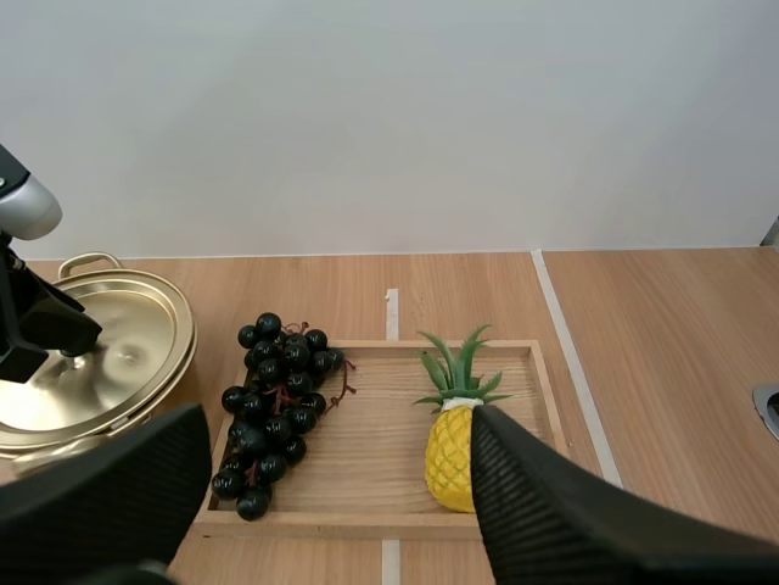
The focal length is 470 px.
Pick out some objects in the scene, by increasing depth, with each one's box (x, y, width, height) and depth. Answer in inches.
- yellow toy pineapple: [415, 325, 93, 188]; 11.6 in
- wooden tray: [192, 341, 375, 199]; 13.7 in
- black grape bunch: [212, 313, 143, 207]; 14.4 in
- gold pot lid: [0, 252, 196, 200]; 14.5 in

